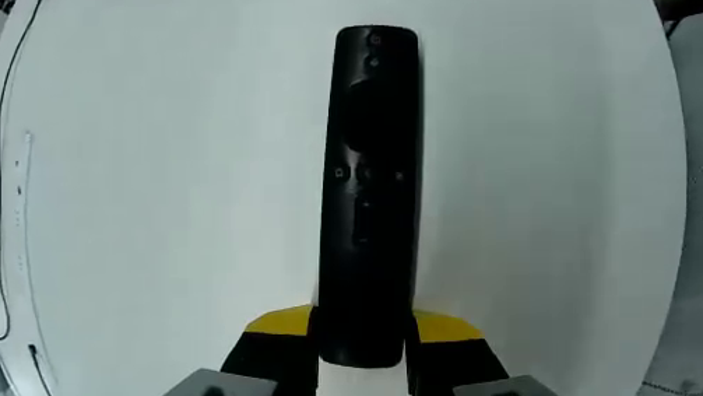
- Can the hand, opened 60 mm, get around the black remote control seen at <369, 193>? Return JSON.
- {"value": true}
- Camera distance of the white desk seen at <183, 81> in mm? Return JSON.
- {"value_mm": 139}
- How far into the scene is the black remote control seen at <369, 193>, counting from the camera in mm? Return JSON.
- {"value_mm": 107}
